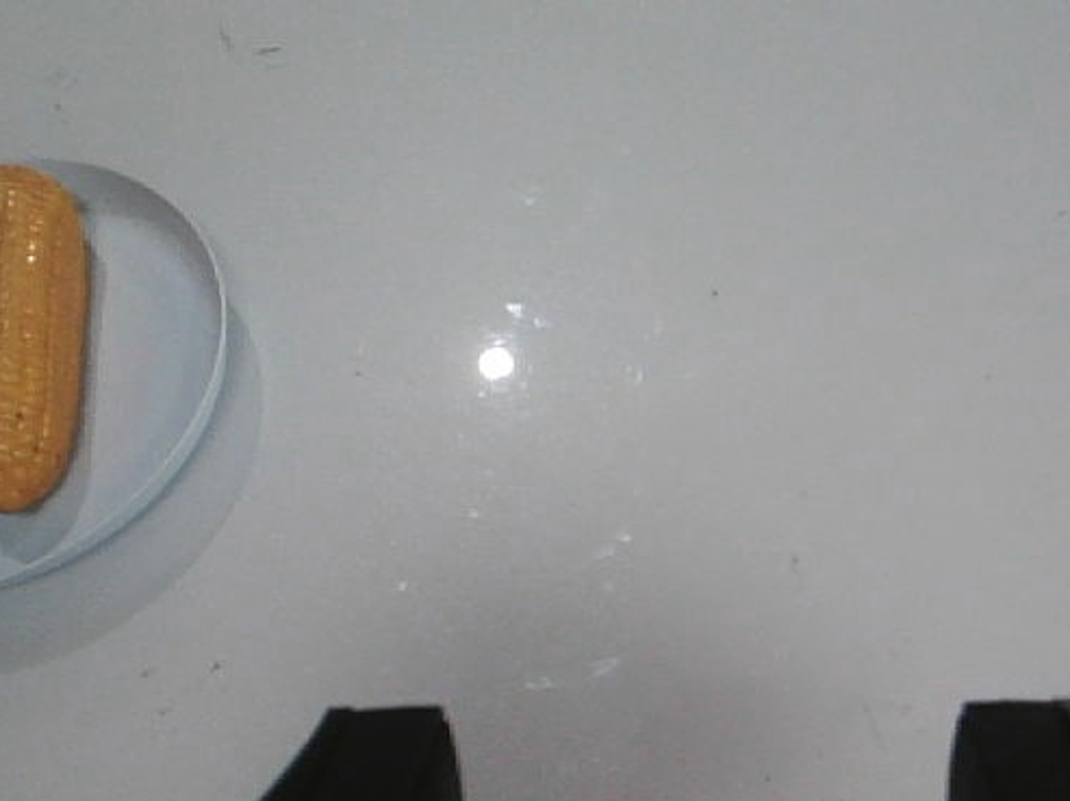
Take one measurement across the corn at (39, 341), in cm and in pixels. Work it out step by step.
Actual span ≈ 12.6 cm
Opposite edges: (39, 172), (39, 502)
Span in pixels = 502 − 172 = 330 px
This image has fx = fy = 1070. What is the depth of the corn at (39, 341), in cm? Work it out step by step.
Depth = focal length × actual span / span in pixels = 1070 × 12.6 / 330 = 40.9 cm
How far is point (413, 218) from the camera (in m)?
0.438
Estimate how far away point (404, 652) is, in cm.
36.3
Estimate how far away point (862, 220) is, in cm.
43.4
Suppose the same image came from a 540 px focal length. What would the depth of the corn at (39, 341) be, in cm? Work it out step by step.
Depth = focal length × actual span / span in pixels = 540 × 12.6 / 330 = 20.6 cm
